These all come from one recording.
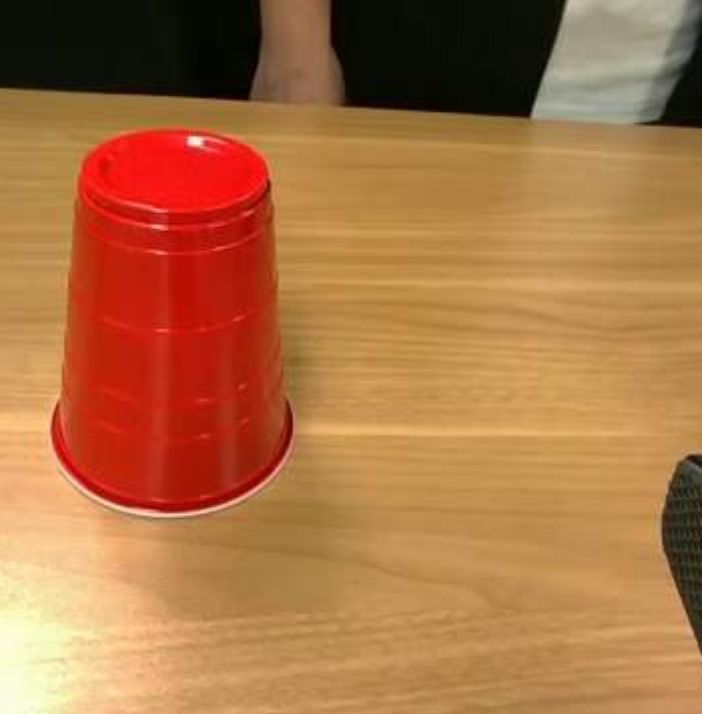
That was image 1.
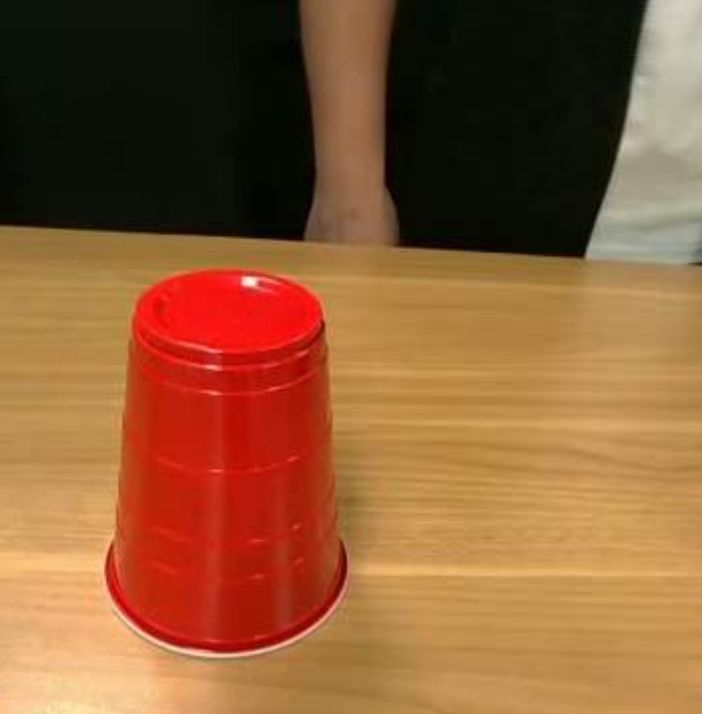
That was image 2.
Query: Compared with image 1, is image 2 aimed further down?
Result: No
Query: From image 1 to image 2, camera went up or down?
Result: Up
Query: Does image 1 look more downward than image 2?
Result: Yes
